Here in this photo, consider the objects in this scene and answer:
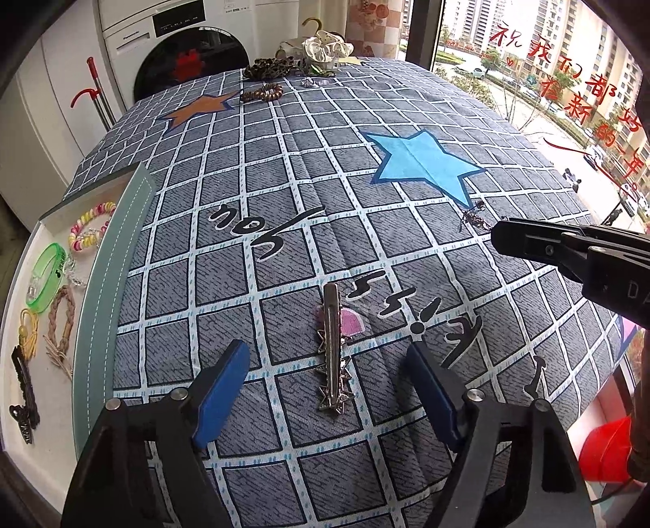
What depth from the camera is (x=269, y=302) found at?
0.134 meters

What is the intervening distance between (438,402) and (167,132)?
40.0 centimetres

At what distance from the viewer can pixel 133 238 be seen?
14.8 centimetres

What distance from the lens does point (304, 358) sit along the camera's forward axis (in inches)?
4.70

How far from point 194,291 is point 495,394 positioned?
18.6cm

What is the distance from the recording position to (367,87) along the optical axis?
0.307 m

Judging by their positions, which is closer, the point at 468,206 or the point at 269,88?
the point at 468,206

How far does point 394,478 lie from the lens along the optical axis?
0.087m

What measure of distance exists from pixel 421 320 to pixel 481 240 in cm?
8.5

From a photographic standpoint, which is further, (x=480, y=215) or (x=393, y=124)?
(x=393, y=124)

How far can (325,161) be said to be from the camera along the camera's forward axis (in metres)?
0.197

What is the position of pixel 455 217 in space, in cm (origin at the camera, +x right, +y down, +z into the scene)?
(9.7, -4.5, 16.8)

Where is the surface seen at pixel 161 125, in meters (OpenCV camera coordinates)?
(-0.251, -0.231, 0.264)

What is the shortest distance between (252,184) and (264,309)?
0.106 metres

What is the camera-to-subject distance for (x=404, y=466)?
9.0 cm

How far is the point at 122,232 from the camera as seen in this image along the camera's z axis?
133mm

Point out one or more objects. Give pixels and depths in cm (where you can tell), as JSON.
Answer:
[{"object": "brown bead bracelet", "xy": [262, 92]}, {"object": "leopard scrunchie", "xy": [270, 67], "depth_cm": 29.9}, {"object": "white tray", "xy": [57, 423]}, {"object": "white scrunchie", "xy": [327, 48]}, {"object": "silver star hair clip", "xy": [332, 353], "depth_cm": 11.5}]

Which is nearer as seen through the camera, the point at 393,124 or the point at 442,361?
the point at 442,361
